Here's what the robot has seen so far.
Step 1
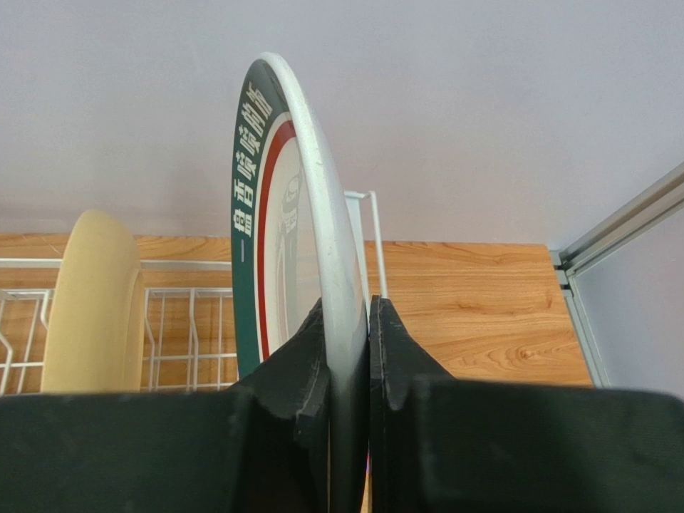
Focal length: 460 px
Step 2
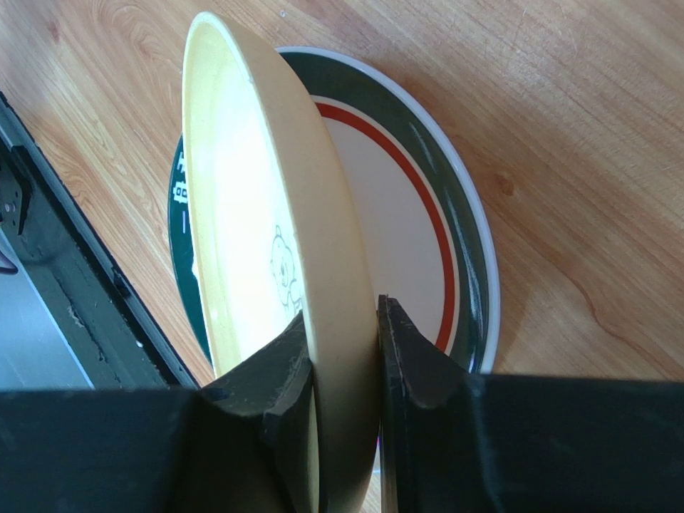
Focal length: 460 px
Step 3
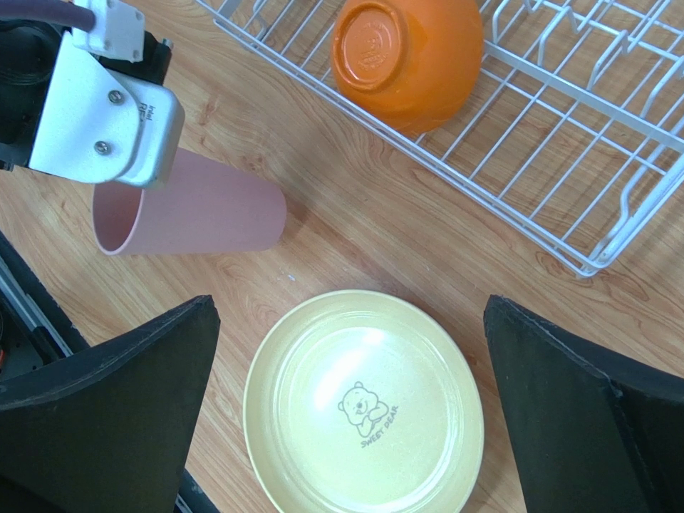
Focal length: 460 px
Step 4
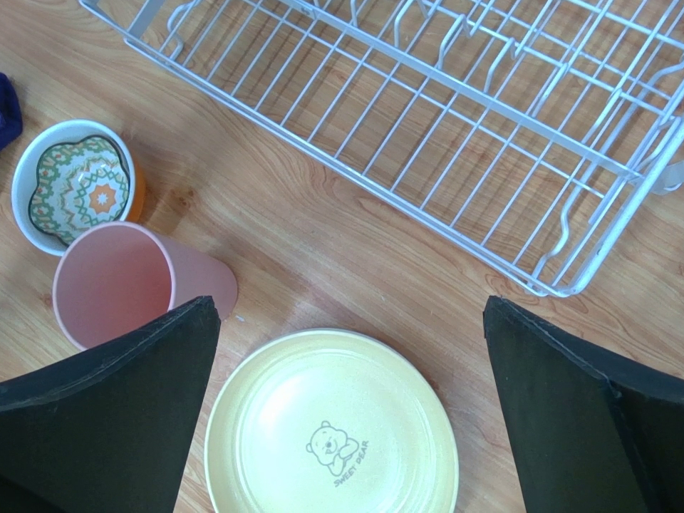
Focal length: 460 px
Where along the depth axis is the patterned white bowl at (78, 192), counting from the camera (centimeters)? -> approx. 43.1 centimeters
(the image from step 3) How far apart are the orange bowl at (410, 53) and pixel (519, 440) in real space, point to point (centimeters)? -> approx. 24.7 centimeters
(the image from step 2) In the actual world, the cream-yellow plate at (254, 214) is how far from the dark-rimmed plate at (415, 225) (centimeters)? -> approx. 9.1 centimeters
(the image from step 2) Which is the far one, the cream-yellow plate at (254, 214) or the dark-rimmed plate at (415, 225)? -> the cream-yellow plate
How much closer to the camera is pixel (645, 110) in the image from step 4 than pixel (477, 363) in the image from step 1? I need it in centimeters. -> 17.7 centimeters
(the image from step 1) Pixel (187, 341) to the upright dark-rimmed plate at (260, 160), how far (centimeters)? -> approx. 30.9 centimeters
